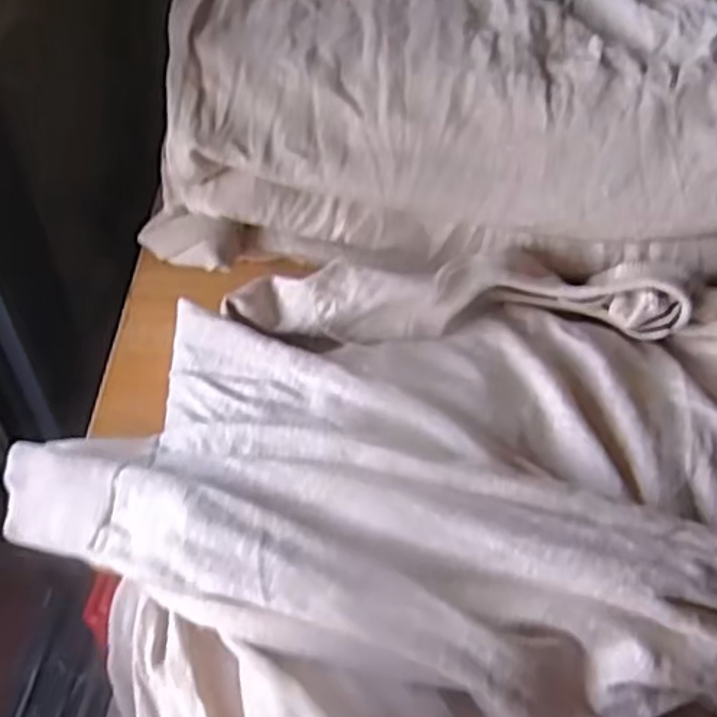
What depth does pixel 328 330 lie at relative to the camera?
51.8cm

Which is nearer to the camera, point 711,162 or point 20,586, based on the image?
point 711,162

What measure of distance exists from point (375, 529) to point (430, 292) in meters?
0.152

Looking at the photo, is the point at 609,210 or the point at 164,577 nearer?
the point at 164,577

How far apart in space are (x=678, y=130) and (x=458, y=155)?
13.7cm

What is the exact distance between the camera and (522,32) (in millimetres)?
526

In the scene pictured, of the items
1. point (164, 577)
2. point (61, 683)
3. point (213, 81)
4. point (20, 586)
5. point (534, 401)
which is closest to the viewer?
point (164, 577)

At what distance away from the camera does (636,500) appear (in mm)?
448

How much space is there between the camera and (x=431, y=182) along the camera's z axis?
1.711ft

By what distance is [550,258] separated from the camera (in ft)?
1.819

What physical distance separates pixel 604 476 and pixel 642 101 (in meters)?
0.233

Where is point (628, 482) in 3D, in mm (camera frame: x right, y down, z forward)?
(146, 66, 453)

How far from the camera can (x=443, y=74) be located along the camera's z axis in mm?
514

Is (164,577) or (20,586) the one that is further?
(20,586)

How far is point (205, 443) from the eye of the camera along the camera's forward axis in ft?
1.545

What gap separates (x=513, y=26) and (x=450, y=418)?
259mm

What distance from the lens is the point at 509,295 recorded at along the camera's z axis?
0.542 meters

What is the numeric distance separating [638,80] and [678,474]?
24.1 cm

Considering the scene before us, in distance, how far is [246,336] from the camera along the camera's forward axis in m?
0.511

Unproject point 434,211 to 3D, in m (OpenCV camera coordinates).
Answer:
(0.048, -0.092, 0.525)

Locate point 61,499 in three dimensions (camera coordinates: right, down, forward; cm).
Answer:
(-15.8, 7.5, 46.7)

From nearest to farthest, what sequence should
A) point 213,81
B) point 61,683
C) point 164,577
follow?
point 164,577, point 213,81, point 61,683

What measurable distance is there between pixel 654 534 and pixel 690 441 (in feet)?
0.233
